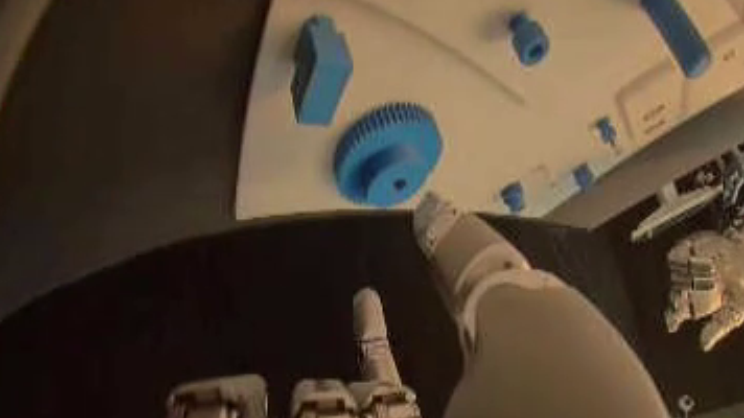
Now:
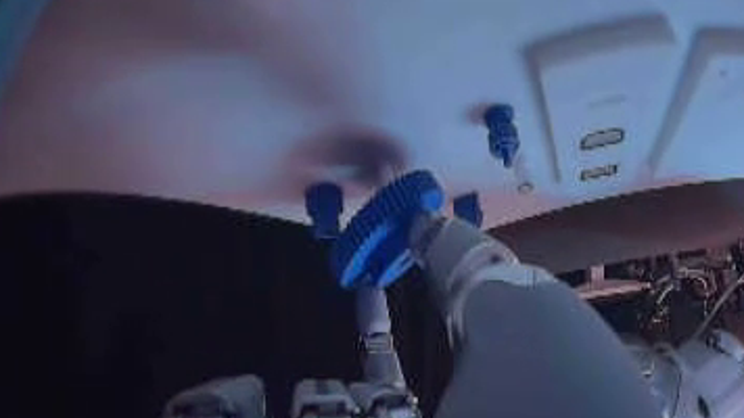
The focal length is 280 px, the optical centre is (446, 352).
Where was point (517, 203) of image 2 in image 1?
[611, 160]
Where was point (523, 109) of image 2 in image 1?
[616, 117]
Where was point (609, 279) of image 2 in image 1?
[683, 193]
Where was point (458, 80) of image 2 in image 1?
[588, 115]
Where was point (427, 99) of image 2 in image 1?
[574, 127]
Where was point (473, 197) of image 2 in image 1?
[584, 166]
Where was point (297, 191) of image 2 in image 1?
[499, 189]
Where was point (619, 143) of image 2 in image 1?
[662, 110]
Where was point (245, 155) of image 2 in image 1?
[486, 173]
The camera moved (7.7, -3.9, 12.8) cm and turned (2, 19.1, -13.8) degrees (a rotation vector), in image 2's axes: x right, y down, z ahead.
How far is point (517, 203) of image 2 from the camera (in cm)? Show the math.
Match in image 1: (611, 160)
Lens distortion: too large to triangulate
Estimated depth ≈ 21.3 cm
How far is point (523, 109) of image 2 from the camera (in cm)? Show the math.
Match in image 1: (616, 117)
Lens distortion: too large to triangulate
Estimated depth ≈ 10.6 cm
